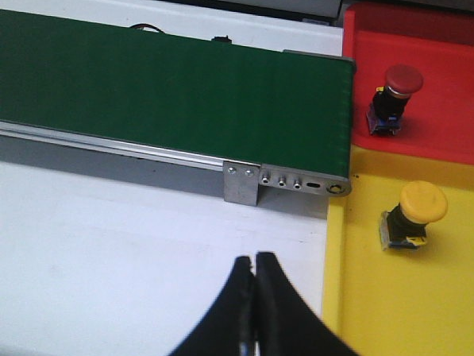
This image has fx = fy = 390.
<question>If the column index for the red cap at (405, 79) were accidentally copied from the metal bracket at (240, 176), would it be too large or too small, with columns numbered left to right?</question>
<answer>Too small</answer>
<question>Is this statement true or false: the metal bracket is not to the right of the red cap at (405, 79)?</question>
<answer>True</answer>
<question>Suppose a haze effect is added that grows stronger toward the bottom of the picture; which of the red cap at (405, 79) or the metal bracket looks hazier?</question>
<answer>The metal bracket</answer>
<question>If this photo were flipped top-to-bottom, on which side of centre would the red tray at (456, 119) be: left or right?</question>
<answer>Right</answer>
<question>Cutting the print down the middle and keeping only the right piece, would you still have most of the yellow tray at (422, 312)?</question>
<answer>Yes</answer>
